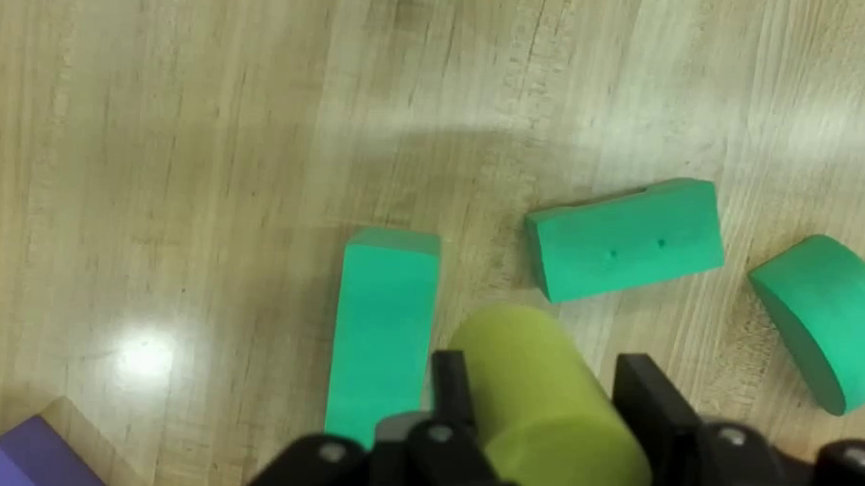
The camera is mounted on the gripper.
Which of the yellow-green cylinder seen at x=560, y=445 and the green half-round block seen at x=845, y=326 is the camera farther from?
green half-round block
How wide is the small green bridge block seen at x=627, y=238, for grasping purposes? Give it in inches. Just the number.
1.5
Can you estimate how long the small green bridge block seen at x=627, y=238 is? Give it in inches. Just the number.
3.1
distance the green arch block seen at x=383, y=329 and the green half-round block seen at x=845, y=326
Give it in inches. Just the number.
7.7
